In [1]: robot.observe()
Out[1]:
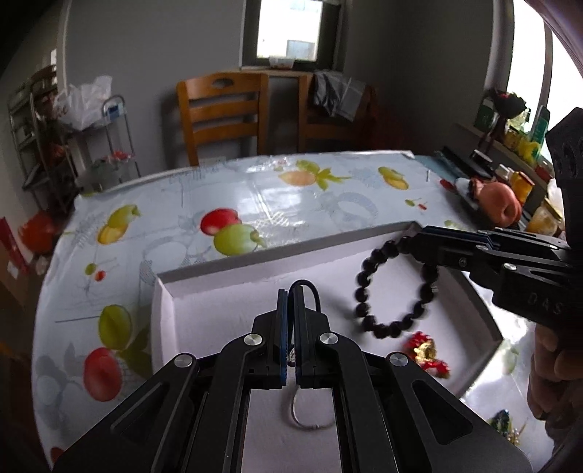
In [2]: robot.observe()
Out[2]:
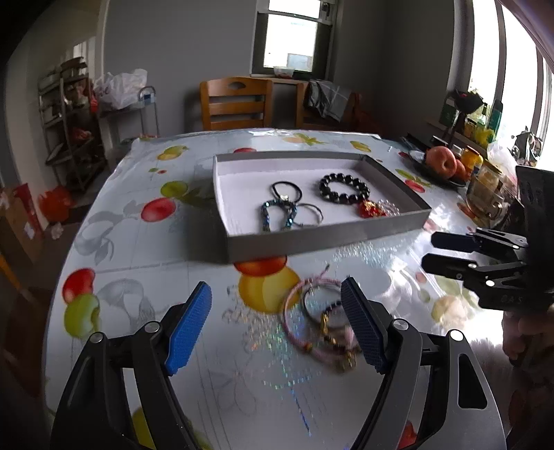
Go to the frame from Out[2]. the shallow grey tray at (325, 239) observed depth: 214 mm
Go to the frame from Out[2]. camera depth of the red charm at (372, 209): 271 mm
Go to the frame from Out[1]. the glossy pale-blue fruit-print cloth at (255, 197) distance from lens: 315 mm
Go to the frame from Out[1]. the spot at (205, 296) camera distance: 194 mm
